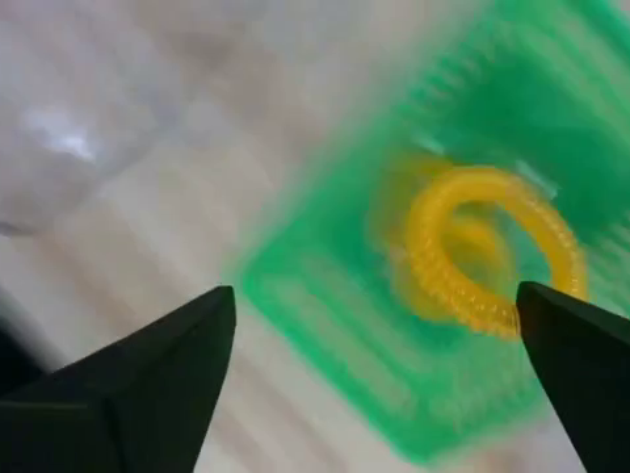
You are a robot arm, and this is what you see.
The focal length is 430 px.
Taking depth into account, what's the distance between point (55, 377) and the orange spring keychain located at (490, 252)?
Options: 7.5 cm | 16.1 cm
16.1 cm
Point (204, 42) and point (370, 238): distance?
Options: 26.4 cm | 119.6 cm | 12.4 cm | 56.2 cm
12.4 cm
What's the z-distance of point (55, 377) from the camera?
Options: 6.6 cm | 3.0 cm
6.6 cm
Guess how far the orange spring keychain located at (490, 252) is from the lens.
Options: 17.9 cm | 35.9 cm | 8.9 cm | 4.5 cm
17.9 cm
point (147, 189) or point (204, 42) nearer to camera
Options: point (147, 189) | point (204, 42)
point (204, 42)
